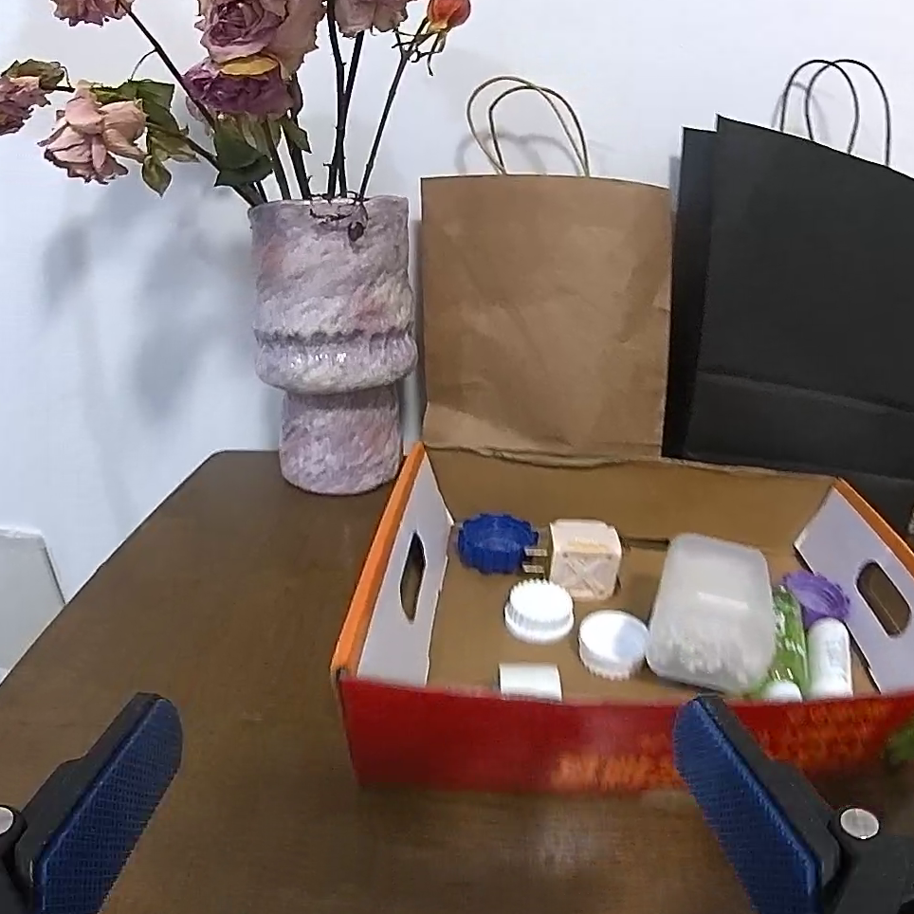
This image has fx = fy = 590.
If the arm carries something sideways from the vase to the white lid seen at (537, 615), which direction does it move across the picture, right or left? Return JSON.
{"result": "right"}
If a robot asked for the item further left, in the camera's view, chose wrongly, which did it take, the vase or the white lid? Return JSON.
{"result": "the white lid"}
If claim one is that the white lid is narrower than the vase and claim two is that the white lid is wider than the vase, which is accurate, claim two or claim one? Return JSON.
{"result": "claim one"}
